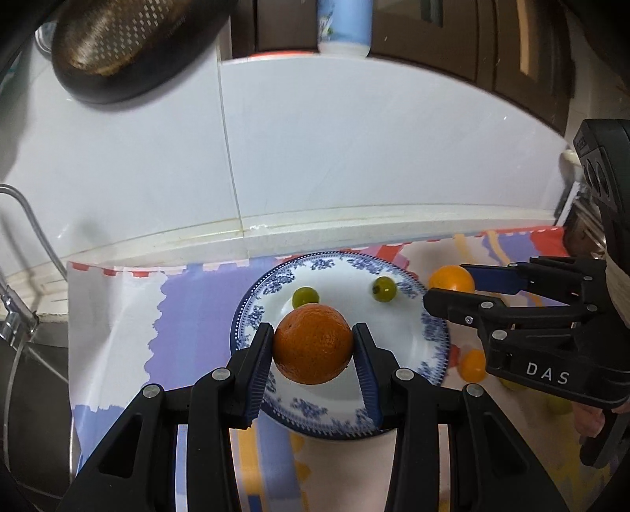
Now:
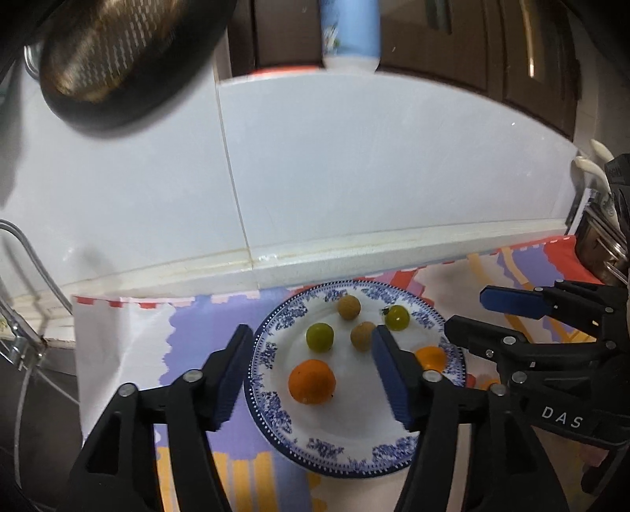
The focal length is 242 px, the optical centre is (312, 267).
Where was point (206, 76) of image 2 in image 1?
[209, 56]
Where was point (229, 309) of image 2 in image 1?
[219, 276]
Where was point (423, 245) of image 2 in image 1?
[408, 222]
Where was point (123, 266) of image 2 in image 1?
[118, 235]
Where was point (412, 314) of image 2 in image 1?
[396, 284]
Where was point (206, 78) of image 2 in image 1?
[209, 58]
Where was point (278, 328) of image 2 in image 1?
[265, 292]
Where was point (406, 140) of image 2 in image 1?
[393, 120]
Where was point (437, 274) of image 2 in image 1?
[422, 250]
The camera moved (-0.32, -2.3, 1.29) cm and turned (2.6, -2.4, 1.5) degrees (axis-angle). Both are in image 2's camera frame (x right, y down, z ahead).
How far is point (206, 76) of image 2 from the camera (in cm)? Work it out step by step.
In image 1: (209, 56)
Lens distortion: too large to triangulate
Estimated depth ≈ 14.5 cm
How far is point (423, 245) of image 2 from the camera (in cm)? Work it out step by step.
In image 1: (408, 222)
Lens distortion: too large to triangulate
Estimated depth ≈ 29.4 cm
